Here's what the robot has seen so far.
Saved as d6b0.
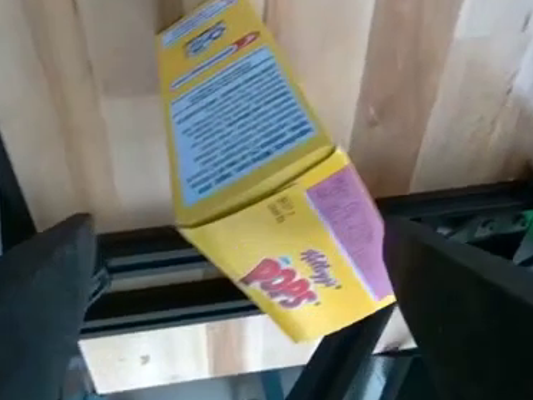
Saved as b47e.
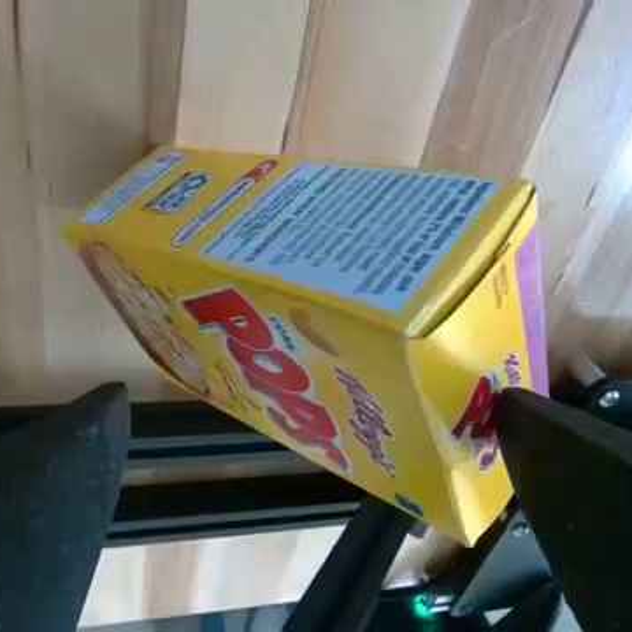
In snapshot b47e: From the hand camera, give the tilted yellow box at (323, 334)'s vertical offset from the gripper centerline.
up: 1.8 centimeters
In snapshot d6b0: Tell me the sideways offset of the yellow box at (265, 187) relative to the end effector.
right: 0.5 centimeters
